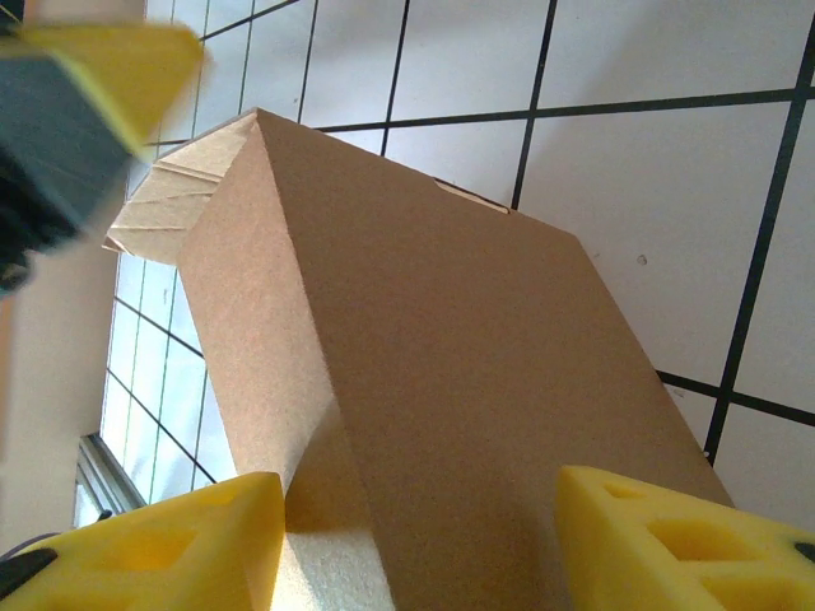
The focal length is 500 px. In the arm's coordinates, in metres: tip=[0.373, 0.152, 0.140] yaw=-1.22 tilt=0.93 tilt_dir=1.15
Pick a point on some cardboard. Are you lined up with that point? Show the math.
Cardboard: at (420, 349)
Where the gripper would land if lowered straight down: (418, 496)
Offset right in the picture ≈ -0.004 m
Offset up in the picture ≈ 0.027 m
Picture right, in the arm's axes = (cos(yaw), sin(yaw)) = (cos(-1.22), sin(-1.22)) = (0.344, -0.939)
Picture up, in the arm's axes = (-sin(yaw), cos(yaw)) = (0.939, 0.344)
Move = offset right * picture right + offset up * picture up = -0.004 * (0.344, -0.939) + 0.027 * (0.939, 0.344) = (0.024, 0.013) m
Goal = tip + move = (0.373, 0.152) + (0.024, 0.013) = (0.397, 0.165) m
Length of the move = sqrt(0.024^2 + 0.013^2) = 0.027 m
Lined up (within 0.02 m)? 0.027 >= 0.02, so no
